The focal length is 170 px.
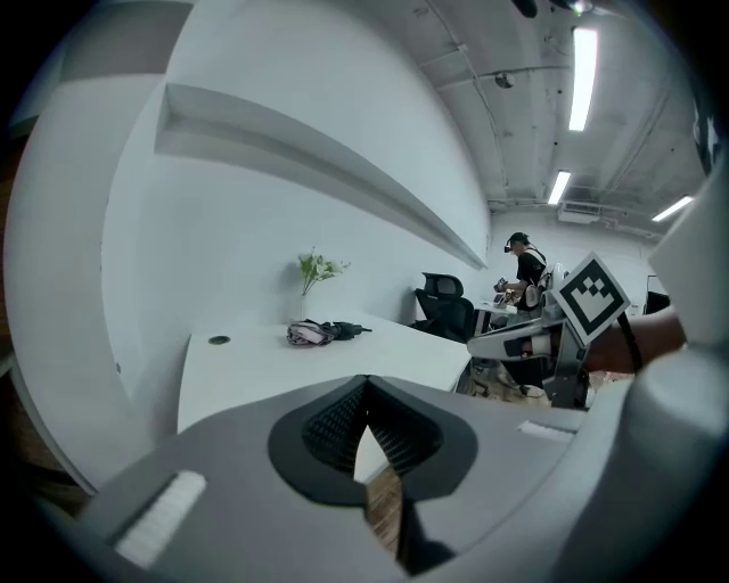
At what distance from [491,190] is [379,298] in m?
4.052

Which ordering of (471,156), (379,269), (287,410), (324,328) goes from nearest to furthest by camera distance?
(287,410)
(324,328)
(379,269)
(471,156)

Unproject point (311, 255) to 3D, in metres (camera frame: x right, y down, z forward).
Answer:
(-0.189, -0.124, 0.593)

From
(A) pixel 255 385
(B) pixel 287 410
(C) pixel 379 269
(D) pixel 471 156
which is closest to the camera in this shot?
(B) pixel 287 410

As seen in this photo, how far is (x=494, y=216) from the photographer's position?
12.454ft

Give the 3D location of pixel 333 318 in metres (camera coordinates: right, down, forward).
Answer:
(-0.147, 0.132, 0.792)

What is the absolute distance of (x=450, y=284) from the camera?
106.2 centimetres

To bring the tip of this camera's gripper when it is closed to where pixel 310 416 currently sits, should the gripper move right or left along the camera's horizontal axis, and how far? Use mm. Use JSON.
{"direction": "left", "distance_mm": 30}

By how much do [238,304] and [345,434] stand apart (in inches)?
24.53

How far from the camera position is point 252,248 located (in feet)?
1.759

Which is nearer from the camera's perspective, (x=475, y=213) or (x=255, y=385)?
(x=255, y=385)

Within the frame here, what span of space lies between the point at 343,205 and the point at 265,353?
2.349ft

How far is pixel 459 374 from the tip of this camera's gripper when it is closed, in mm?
435

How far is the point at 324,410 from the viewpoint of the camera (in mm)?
65

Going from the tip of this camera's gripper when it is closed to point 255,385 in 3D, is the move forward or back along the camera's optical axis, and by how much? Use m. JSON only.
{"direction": "forward", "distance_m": 0.171}

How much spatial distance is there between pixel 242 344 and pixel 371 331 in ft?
1.514

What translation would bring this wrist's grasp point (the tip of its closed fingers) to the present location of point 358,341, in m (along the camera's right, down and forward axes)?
(-0.029, 0.122, 0.467)

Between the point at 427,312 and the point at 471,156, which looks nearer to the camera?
the point at 427,312

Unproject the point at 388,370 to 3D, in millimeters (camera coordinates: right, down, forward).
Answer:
(62, 204, 408)

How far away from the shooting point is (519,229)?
11.076 ft

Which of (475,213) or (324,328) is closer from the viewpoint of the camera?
(324,328)

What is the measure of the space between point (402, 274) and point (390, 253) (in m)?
0.221

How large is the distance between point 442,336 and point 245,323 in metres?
1.116

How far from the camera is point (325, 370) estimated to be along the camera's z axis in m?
0.378

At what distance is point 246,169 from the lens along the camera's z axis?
1.518 ft

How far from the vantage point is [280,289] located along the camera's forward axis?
0.632 m

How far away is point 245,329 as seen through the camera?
527 millimetres
